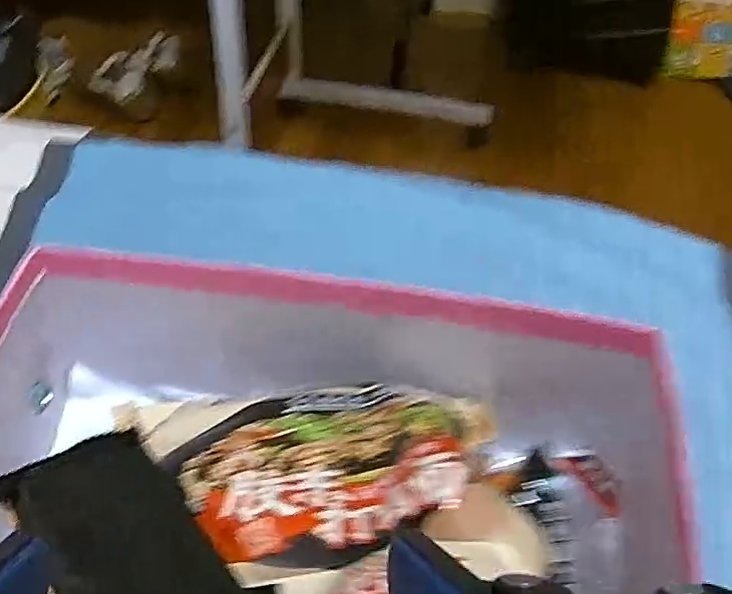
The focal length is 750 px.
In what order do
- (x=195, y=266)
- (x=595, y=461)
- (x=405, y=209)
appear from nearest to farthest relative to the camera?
1. (x=195, y=266)
2. (x=595, y=461)
3. (x=405, y=209)

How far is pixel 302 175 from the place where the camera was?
49.7 centimetres

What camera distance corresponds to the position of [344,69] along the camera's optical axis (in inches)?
51.00

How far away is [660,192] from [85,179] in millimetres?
996

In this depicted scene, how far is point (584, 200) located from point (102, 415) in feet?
3.228

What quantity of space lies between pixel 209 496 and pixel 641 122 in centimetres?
129.0

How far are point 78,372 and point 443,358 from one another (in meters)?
0.167

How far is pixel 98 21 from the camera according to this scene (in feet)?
4.496

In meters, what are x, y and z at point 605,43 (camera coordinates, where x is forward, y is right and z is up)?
(1.344, 0.476, 0.487)

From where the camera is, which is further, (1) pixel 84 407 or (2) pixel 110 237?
(2) pixel 110 237

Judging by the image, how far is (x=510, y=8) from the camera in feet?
4.369

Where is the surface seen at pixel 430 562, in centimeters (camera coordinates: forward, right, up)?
(12.0, 1.2, -4.4)

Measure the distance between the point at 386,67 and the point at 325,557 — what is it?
1192 millimetres

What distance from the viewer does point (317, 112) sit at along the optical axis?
49.38 inches

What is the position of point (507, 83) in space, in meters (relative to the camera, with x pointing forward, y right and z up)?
(1.367, 0.278, 0.401)

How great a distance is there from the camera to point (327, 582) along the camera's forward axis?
0.728 ft

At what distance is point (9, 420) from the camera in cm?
27.9

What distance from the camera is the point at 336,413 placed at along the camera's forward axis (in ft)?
0.901

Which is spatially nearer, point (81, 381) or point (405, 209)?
point (81, 381)

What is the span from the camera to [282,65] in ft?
3.892

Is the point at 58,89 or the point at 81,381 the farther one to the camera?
the point at 58,89

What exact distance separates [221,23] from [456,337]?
64.8cm

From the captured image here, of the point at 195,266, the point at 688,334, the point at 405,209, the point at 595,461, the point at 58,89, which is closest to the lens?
the point at 195,266
